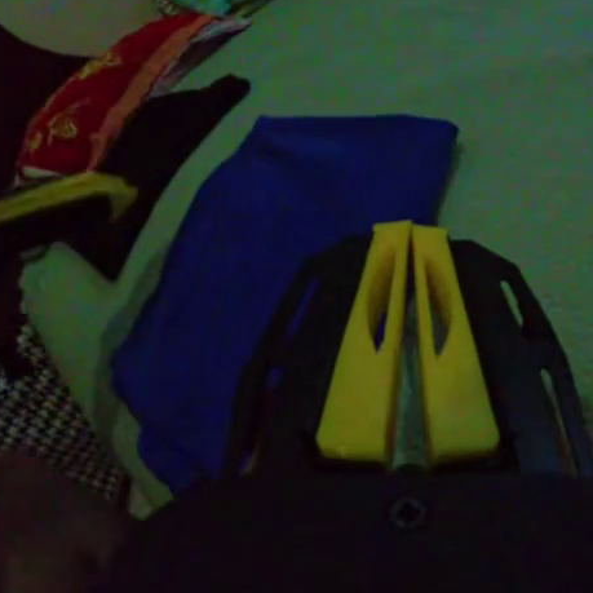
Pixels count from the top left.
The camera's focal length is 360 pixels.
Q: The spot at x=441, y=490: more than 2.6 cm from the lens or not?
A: Yes.
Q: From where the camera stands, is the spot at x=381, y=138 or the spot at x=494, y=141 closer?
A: Measured from the camera, the closer of the spot at x=381, y=138 and the spot at x=494, y=141 is the spot at x=494, y=141.
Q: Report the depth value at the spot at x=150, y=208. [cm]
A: The spot at x=150, y=208 lies at roughly 63.2 cm from the camera.
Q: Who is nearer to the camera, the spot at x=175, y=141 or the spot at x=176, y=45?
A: Between the spot at x=175, y=141 and the spot at x=176, y=45, the one more in the foreground is the spot at x=175, y=141.
